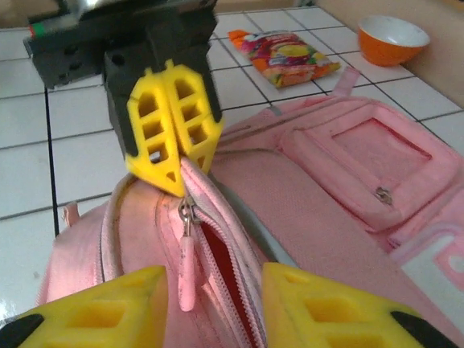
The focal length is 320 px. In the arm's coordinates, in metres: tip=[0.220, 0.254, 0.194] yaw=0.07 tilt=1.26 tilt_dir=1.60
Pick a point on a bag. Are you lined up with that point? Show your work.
Bag: at (282, 170)
Spot straight below the gripper: (199, 335)
Gap right in the picture ≈ 0.064 m
Gap up in the picture ≈ 0.123 m
Picture right, in the arm's axes = (cos(yaw), sin(yaw)) = (cos(0.07), sin(0.07)) = (0.998, 0.070)
Picture up, in the arm's axes = (-sin(yaw), cos(yaw)) = (-0.070, 0.998)
Move = gap right * picture right + gap up * picture up = 0.064 * (0.998, 0.070) + 0.123 * (-0.070, 0.998) = (0.055, 0.127) m
Goal = tip + move = (0.220, 0.254) + (0.055, 0.127) = (0.275, 0.381) m
Length of the move = sqrt(0.055^2 + 0.127^2) = 0.138 m
Lined up (within 0.02 m)? 0.138 >= 0.02, so no
